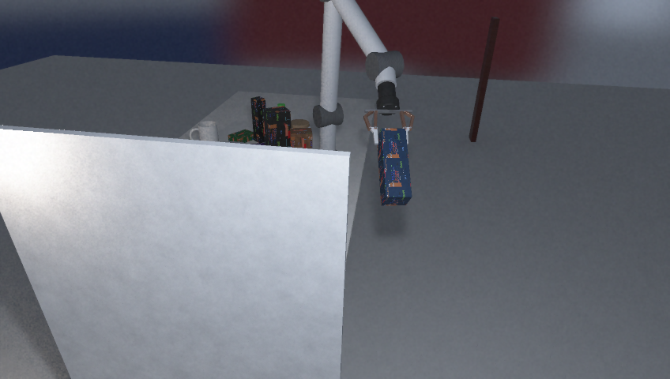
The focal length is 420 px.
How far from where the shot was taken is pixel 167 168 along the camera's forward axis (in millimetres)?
846

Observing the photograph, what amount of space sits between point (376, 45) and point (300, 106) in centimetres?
99.7

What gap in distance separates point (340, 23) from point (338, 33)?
0.100 feet

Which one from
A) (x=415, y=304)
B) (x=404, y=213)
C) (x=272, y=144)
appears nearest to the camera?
(x=272, y=144)

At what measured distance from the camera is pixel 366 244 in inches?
88.70

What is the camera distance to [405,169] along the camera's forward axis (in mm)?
1077

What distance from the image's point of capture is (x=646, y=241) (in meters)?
2.337

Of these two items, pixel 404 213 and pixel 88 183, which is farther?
pixel 404 213

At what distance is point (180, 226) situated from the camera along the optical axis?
35.90 inches

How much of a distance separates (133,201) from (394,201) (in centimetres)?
61.5

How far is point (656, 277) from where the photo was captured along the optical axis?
206.5 centimetres

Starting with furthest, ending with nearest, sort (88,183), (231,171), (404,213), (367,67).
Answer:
(404,213) > (367,67) > (88,183) > (231,171)

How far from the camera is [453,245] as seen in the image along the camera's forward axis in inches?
88.89

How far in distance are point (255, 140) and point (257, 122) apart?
0.087 meters

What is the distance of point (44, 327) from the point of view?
170.6 centimetres

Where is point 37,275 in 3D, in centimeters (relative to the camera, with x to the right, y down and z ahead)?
(-74.5, 21.5, 105.1)

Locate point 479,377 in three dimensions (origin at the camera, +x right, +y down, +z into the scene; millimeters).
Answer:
(534, 691, 1546)

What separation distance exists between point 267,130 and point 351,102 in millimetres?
780

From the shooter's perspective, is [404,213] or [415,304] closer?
[415,304]

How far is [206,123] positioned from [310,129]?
45.1 centimetres

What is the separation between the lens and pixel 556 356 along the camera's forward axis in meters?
1.635

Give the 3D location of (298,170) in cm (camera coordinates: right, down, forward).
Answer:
(-7.1, -3.6, 80.7)
